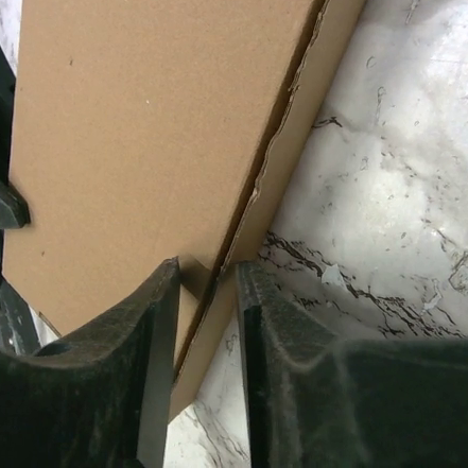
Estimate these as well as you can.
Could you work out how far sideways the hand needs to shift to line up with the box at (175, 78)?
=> left by 1.0 cm
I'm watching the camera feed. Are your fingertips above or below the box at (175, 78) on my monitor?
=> below
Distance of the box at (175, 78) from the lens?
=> 14.0 cm
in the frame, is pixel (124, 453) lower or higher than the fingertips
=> lower
